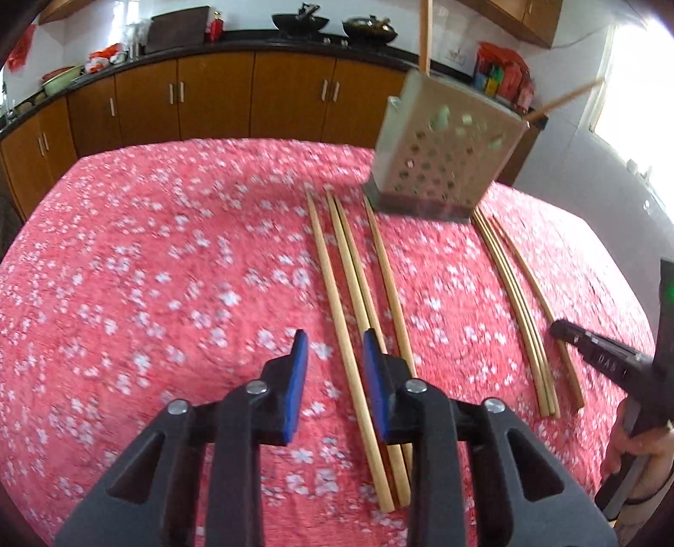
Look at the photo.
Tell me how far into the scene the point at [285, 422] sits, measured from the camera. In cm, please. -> 6.5 cm
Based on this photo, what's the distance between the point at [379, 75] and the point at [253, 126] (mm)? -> 685 mm
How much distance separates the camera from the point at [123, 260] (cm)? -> 15.9 cm
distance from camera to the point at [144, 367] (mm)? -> 118 mm
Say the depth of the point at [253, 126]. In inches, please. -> 44.6 in
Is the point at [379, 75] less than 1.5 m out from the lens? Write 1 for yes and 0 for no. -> 1
